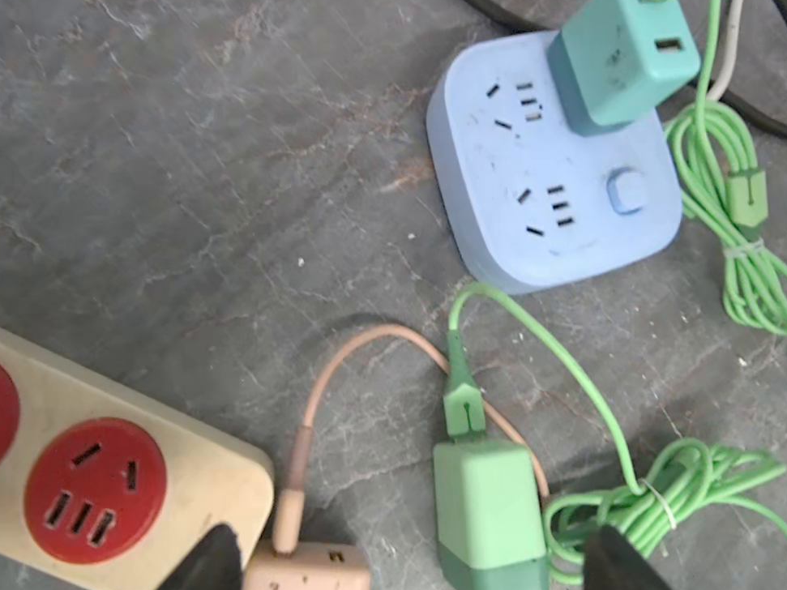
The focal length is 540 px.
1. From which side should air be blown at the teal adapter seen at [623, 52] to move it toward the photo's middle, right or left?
right
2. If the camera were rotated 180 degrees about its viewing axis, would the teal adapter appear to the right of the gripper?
no
